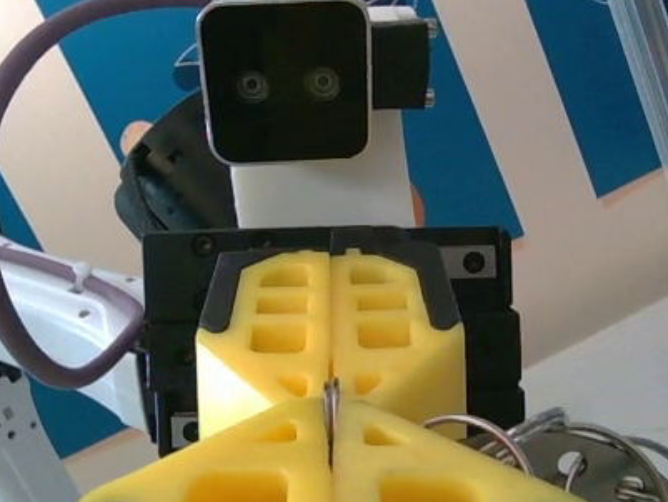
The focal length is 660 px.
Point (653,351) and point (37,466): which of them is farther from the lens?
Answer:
point (653,351)
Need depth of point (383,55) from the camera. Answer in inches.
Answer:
6.4 in
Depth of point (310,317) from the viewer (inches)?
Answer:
5.0 in
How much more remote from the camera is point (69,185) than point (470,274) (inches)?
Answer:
22.0 in
